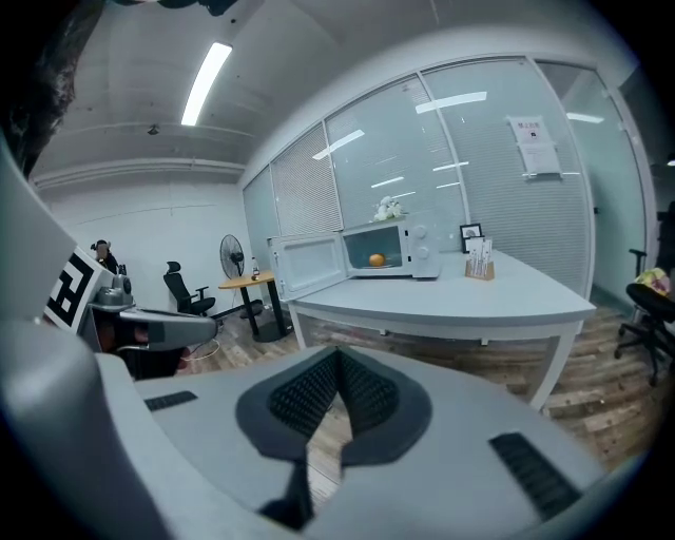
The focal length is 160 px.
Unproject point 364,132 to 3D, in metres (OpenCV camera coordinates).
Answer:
(0.245, -1.253, 1.194)

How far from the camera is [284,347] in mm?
1478

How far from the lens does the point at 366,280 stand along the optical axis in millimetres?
738

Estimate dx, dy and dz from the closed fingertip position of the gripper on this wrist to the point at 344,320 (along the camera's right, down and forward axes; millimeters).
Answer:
(28, 114, 392)

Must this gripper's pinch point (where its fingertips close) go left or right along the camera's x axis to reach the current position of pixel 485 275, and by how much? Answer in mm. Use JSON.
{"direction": "right", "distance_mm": 503}

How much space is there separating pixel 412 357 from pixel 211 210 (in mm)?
3671

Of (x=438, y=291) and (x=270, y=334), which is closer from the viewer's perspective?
(x=438, y=291)

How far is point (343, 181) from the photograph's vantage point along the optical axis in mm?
1447

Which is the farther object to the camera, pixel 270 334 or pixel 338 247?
pixel 270 334

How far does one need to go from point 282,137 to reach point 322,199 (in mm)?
1259

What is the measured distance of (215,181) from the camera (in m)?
2.437

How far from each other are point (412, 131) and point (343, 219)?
3.293ft

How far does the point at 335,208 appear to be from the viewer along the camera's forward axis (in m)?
1.559

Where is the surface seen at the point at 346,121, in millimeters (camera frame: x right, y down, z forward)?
(87, -1466, 1259)

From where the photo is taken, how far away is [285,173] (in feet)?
6.214

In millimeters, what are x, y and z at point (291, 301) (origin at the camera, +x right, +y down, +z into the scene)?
(-189, 135, 632)

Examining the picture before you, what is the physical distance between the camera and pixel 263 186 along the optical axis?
2237 mm

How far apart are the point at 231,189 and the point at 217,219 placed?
718 millimetres

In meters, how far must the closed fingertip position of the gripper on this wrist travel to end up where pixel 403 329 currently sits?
0.335

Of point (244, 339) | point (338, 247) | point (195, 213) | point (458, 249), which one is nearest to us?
point (338, 247)

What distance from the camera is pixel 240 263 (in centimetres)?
240.0

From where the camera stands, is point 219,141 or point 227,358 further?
point 219,141

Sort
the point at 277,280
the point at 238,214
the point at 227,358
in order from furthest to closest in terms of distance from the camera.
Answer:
the point at 238,214 → the point at 227,358 → the point at 277,280

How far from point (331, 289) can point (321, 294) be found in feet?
0.220

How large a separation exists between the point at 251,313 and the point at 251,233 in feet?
5.430

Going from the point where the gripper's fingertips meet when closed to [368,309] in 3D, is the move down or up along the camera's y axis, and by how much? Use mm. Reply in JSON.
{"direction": "down", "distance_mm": 59}

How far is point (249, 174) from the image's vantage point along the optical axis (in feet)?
7.944
